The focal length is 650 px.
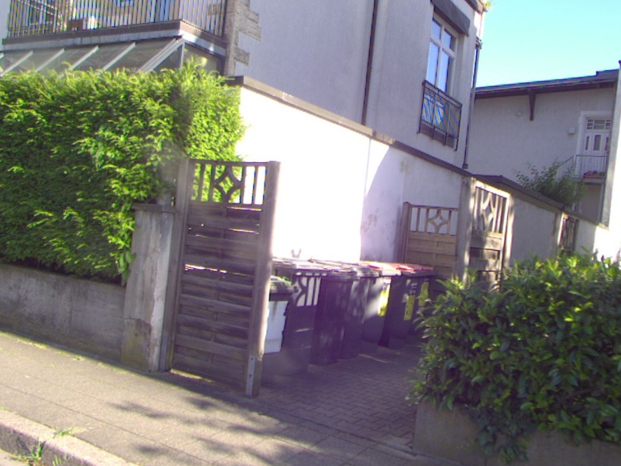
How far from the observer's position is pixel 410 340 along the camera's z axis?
891 centimetres

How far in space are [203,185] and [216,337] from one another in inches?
50.6

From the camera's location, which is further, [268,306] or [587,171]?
[587,171]

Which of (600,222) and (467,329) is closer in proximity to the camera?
(467,329)

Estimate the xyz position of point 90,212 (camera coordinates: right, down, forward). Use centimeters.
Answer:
(-206, -18, 620)

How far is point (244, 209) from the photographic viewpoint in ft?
17.7

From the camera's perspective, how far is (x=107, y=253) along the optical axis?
6.06 metres

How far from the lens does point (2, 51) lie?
1615 cm

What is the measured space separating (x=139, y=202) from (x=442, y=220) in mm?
4797

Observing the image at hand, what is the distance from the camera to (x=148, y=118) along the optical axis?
5.85 m

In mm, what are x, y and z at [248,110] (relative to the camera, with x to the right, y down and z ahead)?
(-612, -1169, 6561)

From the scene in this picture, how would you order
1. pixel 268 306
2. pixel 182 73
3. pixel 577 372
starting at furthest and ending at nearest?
1. pixel 182 73
2. pixel 268 306
3. pixel 577 372

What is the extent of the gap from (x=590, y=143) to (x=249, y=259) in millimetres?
26297

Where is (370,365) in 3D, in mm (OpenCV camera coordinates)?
(658, 1411, 7169)

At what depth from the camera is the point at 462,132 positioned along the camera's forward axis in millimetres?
19755

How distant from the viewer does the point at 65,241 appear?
634 centimetres

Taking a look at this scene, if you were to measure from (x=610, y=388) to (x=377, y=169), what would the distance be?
556 centimetres

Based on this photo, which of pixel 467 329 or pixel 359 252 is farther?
pixel 359 252

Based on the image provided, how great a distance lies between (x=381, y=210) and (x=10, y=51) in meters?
8.66

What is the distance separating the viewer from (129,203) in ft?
19.3

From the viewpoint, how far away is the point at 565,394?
4.24 meters

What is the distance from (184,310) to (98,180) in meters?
1.47

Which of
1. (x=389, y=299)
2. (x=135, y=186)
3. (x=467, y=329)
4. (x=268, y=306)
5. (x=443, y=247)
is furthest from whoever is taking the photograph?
(x=443, y=247)
